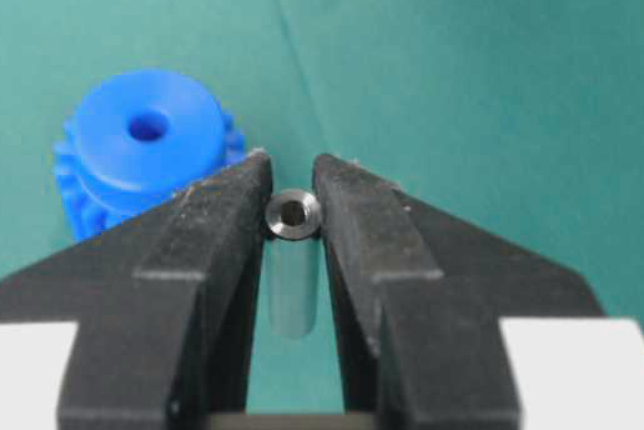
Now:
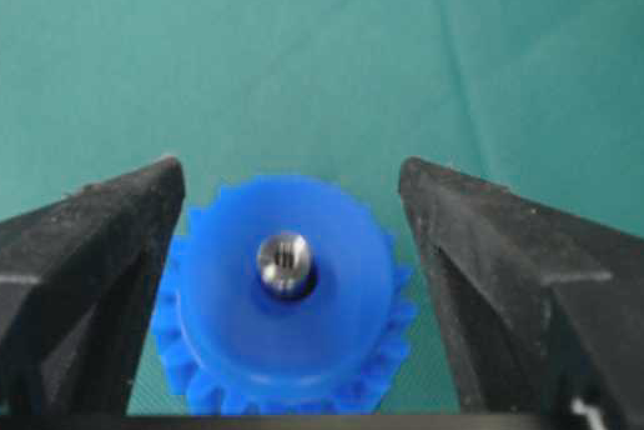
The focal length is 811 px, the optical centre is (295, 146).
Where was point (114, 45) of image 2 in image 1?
[25, 24]
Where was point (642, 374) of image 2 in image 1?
on the gripper
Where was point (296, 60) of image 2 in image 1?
[164, 24]
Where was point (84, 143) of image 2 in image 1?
[6, 89]
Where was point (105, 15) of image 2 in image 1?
[18, 5]
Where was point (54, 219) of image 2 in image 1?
on the gripper
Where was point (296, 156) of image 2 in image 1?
hidden
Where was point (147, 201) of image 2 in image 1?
on the gripper
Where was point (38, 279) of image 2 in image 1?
on the gripper
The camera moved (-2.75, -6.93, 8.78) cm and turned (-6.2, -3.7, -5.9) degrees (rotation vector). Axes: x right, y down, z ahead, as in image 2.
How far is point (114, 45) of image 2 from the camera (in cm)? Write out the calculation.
Same point in image 1: (25, 24)
Lens distortion: small
With the camera's turn undone = (25, 24) rotated by (6.2, 3.7, 5.9) degrees = (95, -89)
Parallax in y = -89 − 45 = -134 px
Pixels from centre = -89 − 146 = -235 px
Depth = (focal length × move down − pixels from centre × move ahead) / parallax = (811 × (-6.93) − (-235) × 8.78) / (-134) = (-5620.23 − (-2063.3)) / (-134) = -3556.93 / (-134) = 26.5 cm
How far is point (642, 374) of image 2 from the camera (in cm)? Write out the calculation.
Same point in image 1: it moves with the camera, so can't triangulate
Depth by eye ≈ 7.8 cm
